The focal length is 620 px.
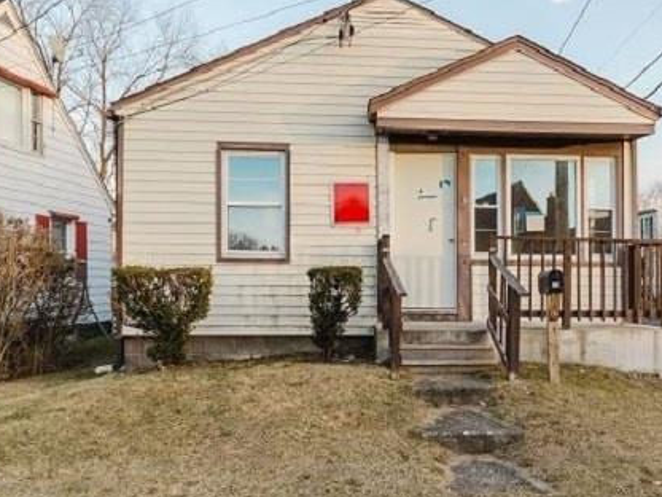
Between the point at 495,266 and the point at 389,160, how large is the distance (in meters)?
2.08

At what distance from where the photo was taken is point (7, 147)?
40.4ft

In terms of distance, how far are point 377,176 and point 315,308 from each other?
6.63 ft

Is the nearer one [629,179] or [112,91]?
[629,179]

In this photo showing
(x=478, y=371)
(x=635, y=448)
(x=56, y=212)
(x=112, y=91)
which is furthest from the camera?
(x=112, y=91)

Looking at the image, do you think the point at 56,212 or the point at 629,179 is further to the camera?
the point at 56,212

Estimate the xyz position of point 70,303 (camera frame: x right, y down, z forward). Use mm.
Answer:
(-3793, 801, 9119)

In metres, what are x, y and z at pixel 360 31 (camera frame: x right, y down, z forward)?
(0.40, -2.95, 8.48)

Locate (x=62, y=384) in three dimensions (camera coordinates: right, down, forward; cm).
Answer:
(-313, 159, 730)

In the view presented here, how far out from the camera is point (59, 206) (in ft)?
45.9

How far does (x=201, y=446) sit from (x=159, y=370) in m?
2.62

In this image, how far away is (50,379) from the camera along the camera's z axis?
791cm

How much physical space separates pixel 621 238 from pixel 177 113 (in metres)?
5.94

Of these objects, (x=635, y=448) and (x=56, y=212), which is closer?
(x=635, y=448)

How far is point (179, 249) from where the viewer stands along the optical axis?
8.04 meters

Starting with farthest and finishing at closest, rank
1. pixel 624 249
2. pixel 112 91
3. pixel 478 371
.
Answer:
1. pixel 112 91
2. pixel 624 249
3. pixel 478 371

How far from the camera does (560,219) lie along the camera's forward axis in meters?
8.38

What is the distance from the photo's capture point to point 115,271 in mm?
7272

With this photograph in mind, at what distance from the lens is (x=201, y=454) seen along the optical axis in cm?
467

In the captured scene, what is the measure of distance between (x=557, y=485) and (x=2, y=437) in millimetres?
4298

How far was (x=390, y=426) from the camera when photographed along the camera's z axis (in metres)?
5.21

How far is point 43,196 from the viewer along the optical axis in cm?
1345

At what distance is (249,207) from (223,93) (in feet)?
5.02
